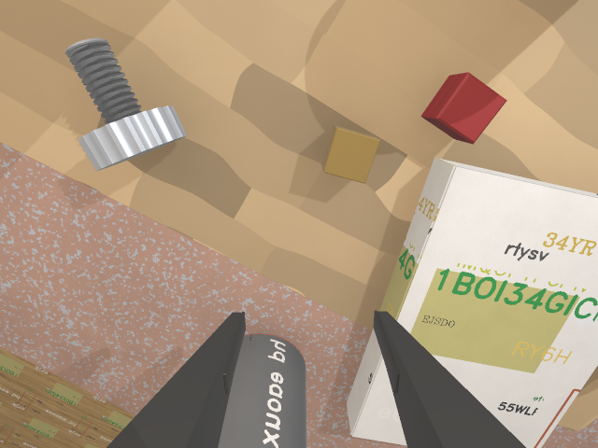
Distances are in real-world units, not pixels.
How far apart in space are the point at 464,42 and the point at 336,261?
144 millimetres

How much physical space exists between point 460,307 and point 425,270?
3.5cm

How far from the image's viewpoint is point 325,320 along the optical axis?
238mm

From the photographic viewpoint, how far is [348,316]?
0.236 meters

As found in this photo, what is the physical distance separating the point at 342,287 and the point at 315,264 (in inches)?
1.01

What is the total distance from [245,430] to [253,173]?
0.458ft

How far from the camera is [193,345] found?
24.7 cm

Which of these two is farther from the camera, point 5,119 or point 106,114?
point 5,119

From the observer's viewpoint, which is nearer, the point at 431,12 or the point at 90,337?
the point at 431,12

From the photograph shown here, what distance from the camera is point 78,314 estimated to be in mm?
239

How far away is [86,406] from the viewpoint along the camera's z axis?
1339 mm

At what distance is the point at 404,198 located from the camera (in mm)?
204

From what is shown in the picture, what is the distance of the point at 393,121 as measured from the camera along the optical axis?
0.188 metres

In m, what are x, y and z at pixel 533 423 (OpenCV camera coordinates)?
(0.164, 0.140, 0.232)

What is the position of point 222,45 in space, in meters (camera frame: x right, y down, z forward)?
(-0.041, -0.095, 0.176)

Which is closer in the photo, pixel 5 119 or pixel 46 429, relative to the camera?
pixel 5 119

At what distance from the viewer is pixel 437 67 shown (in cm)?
17.8
